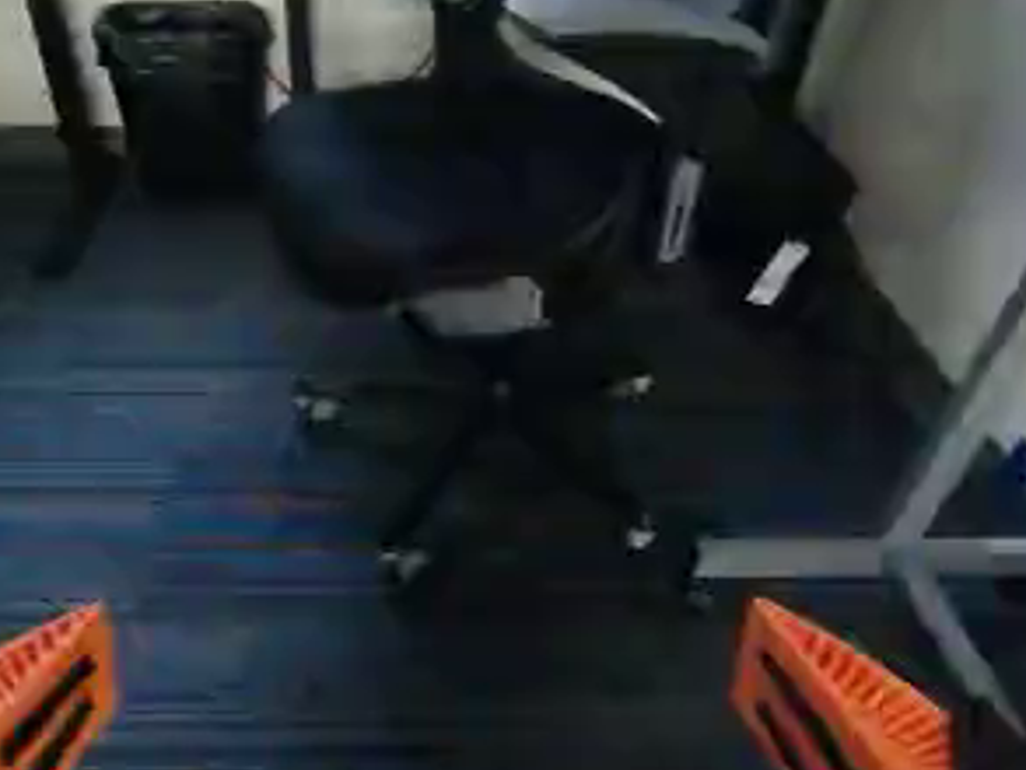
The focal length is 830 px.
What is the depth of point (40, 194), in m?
2.051
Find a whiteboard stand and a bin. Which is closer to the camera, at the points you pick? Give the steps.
Whiteboard stand: pixel (905, 558), depth ≈ 112.8 cm
Bin: pixel (187, 61), depth ≈ 180.5 cm
Depths: 112.8 < 180.5
Answer: whiteboard stand
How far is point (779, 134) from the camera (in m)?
1.732
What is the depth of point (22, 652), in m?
0.154
